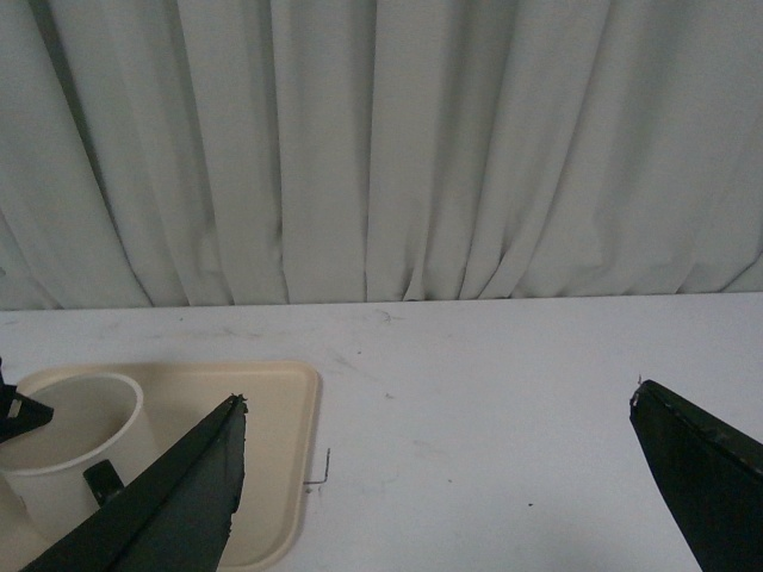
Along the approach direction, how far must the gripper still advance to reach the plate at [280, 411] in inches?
Approximately 10.1 in
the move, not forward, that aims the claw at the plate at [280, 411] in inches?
Left 4.1 in / down 10.0 in
